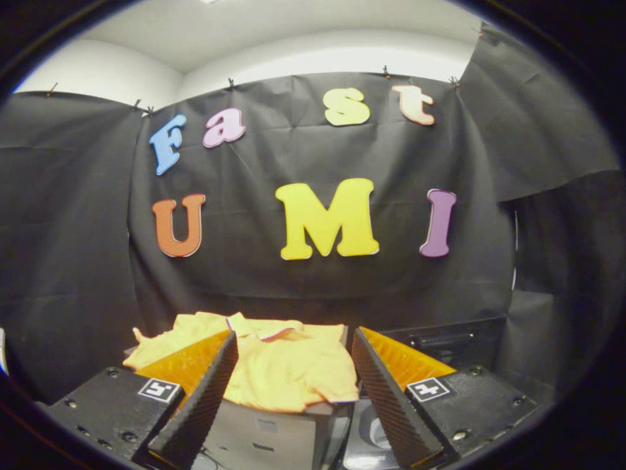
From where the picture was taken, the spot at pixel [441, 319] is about 0.74 m away.
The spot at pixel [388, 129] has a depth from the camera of 0.78 m.
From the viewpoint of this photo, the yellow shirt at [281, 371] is 0.26 m away.
